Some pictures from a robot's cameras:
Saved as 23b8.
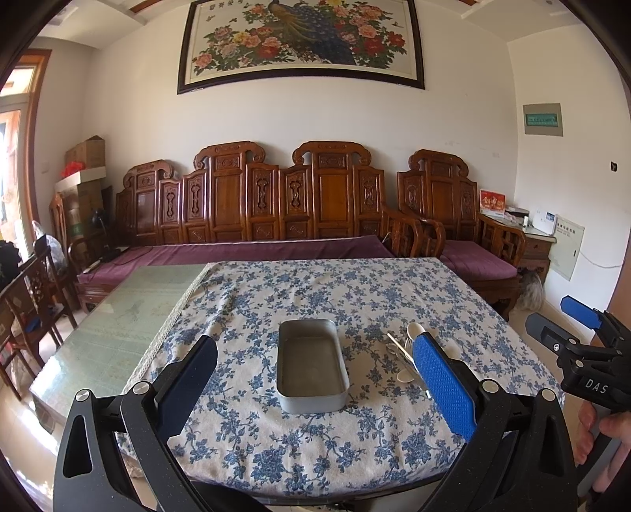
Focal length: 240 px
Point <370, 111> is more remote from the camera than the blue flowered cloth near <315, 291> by 0.64m.
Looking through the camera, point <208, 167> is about 1.46m away.
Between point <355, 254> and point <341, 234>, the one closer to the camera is point <355, 254>.
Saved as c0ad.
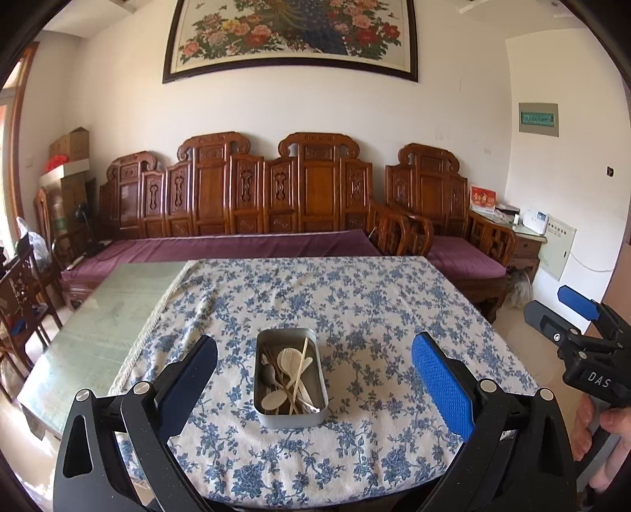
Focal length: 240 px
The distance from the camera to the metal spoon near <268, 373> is 0.44m.
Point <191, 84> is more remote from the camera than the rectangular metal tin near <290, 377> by 0.71m.
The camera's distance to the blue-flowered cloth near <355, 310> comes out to 0.65m.
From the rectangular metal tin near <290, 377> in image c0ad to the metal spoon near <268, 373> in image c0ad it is 0.04m.
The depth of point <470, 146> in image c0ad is 1.46m.
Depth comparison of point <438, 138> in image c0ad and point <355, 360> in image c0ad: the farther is point <438, 138> in image c0ad.
